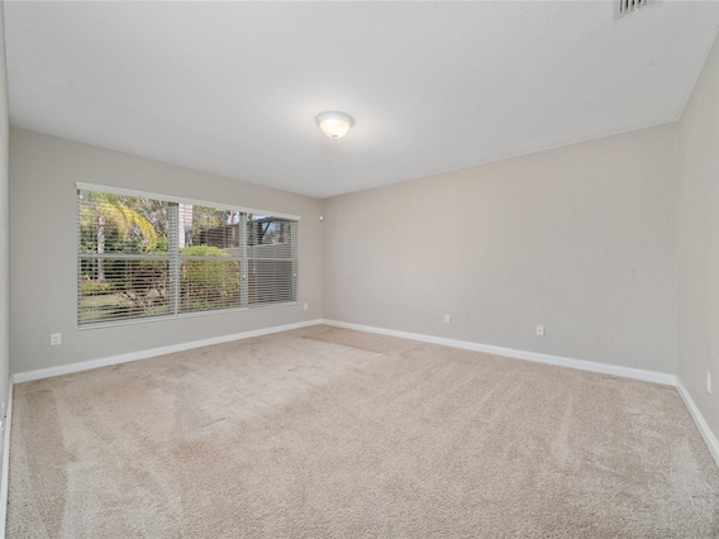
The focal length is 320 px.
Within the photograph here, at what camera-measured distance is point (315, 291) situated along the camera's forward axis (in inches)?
240

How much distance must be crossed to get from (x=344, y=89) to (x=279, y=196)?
3304mm

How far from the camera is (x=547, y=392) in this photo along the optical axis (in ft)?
8.93

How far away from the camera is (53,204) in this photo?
3.40 m

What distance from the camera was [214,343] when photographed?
459cm

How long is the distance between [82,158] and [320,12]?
3.36 m

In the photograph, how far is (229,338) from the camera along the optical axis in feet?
15.7

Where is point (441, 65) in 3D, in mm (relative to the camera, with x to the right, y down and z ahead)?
(559, -1385, 2115)

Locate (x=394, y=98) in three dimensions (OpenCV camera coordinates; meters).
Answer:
(0.29, -1.38, 2.53)

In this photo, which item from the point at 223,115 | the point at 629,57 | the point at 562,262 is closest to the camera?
the point at 629,57

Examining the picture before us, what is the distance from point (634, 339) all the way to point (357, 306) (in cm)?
379

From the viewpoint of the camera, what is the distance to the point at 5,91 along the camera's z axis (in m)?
2.28

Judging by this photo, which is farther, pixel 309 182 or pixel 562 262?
pixel 309 182

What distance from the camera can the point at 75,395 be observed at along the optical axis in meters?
2.86

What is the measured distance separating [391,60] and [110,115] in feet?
8.45

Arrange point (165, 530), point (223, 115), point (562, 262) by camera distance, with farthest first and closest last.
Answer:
point (562, 262), point (223, 115), point (165, 530)

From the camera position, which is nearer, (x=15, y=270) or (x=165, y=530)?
(x=165, y=530)

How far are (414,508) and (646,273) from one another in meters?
3.12

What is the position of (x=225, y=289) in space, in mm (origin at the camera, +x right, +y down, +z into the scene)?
(-1980, 293, 4834)

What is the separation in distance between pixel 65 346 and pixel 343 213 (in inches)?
161

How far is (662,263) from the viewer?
2.86 m

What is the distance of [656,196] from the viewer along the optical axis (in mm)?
2879

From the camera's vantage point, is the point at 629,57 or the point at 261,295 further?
the point at 261,295
